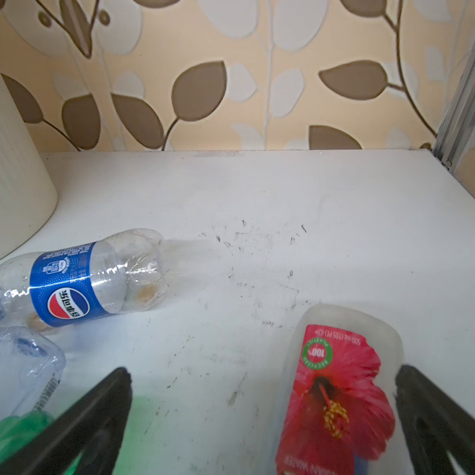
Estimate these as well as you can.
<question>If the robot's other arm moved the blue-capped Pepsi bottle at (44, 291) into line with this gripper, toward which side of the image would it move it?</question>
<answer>right</answer>
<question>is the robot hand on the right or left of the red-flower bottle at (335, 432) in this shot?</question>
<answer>left</answer>
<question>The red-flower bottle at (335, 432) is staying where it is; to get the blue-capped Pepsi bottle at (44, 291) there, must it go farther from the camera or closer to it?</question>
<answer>closer</answer>
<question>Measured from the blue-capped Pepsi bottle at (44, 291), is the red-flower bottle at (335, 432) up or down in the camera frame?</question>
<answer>down</answer>
